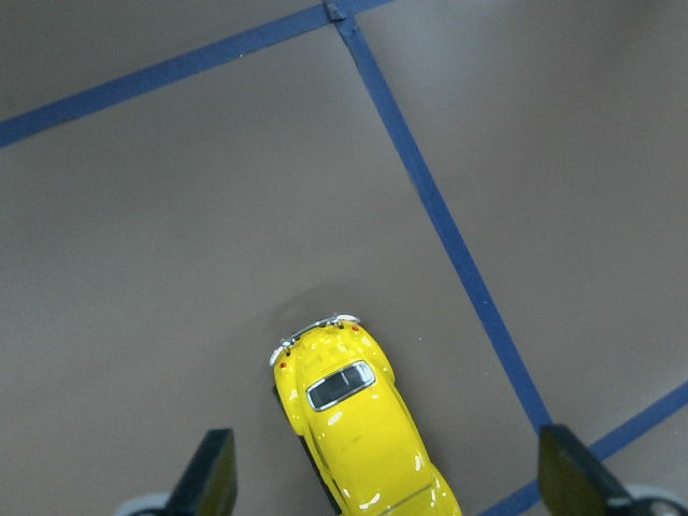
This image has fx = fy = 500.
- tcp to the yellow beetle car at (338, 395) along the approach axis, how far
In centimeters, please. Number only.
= 2.7
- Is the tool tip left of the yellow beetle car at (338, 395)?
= No
